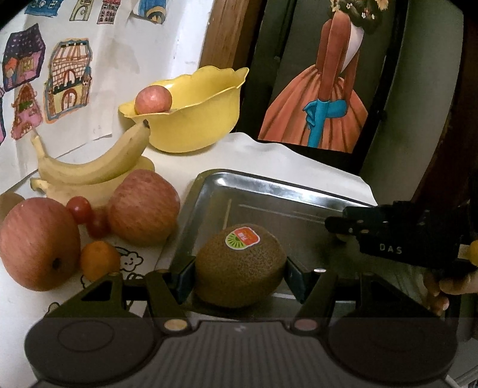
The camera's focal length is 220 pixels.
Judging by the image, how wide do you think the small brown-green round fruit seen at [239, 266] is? About 0.057 metres.
